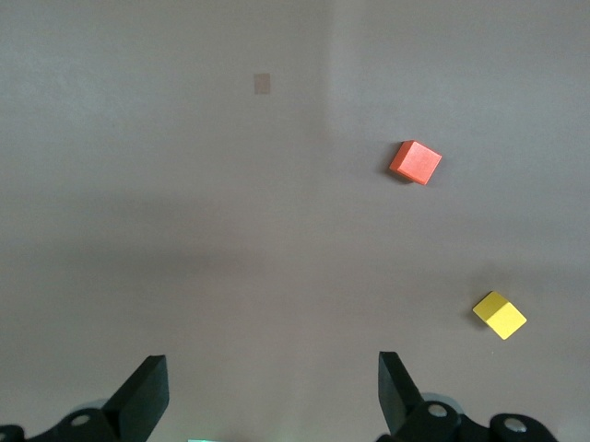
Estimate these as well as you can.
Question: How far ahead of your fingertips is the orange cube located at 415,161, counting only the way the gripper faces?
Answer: 363 millimeters.

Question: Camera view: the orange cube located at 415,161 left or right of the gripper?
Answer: Right.

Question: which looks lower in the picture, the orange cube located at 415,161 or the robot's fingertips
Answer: The robot's fingertips.

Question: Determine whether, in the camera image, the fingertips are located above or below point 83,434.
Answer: Above.

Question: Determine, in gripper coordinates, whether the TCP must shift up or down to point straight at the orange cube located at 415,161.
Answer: Up.

